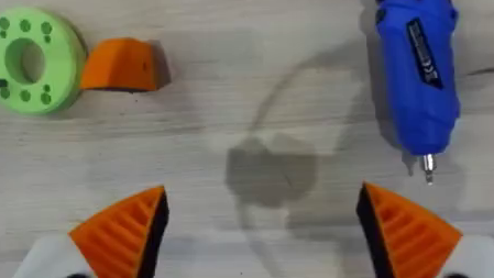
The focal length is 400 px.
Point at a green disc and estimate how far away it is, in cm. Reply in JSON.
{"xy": [23, 28], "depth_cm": 33.9}
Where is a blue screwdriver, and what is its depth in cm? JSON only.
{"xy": [417, 13], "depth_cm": 27.3}
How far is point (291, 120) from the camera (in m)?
0.34
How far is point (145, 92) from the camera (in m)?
0.35
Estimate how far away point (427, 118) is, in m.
0.28
